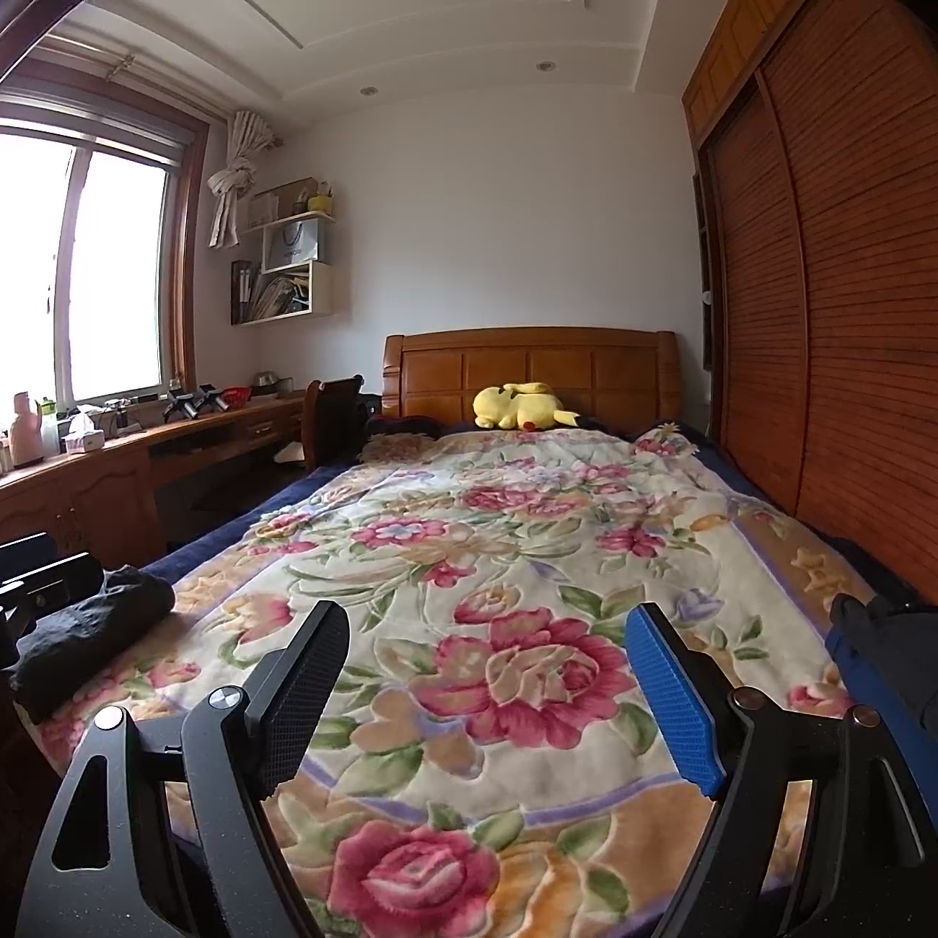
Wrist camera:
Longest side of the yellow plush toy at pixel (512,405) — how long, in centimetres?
Best guess, 36.5 centimetres.

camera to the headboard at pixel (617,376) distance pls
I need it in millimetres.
Around 1934 millimetres.

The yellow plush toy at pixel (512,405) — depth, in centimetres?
The yellow plush toy at pixel (512,405) sits about 186.6 centimetres away.

